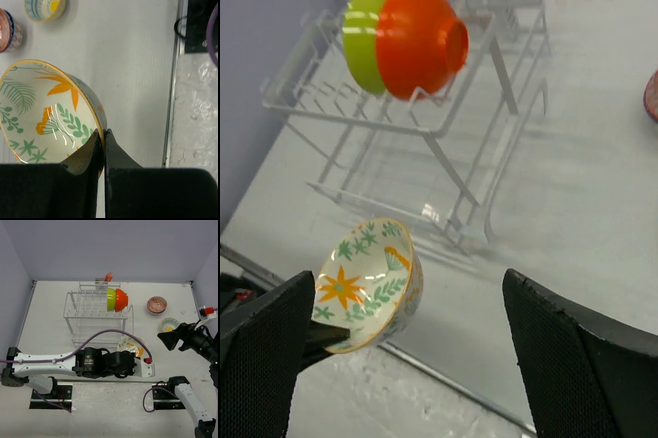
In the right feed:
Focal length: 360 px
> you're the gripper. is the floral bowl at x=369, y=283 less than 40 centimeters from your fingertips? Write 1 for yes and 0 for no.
1
